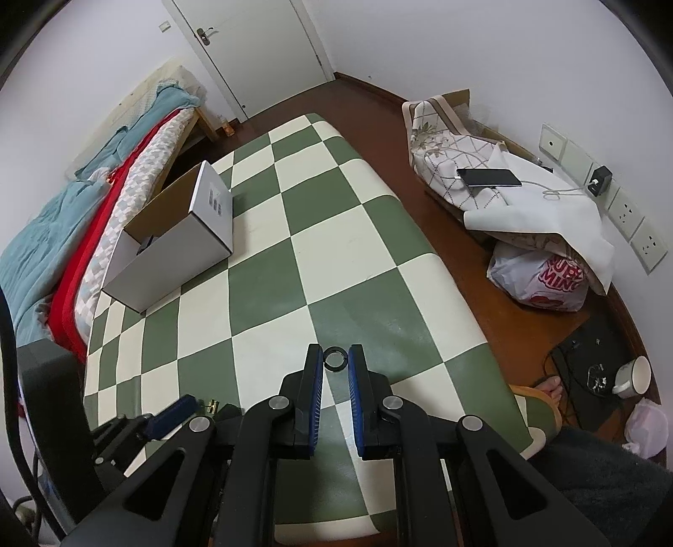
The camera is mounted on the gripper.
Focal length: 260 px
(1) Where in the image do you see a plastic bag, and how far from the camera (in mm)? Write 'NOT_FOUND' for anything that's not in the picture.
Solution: [542, 277], 409mm
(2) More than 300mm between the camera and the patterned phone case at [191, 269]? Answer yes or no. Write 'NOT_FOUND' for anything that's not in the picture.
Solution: NOT_FOUND
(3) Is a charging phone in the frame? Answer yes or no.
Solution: yes
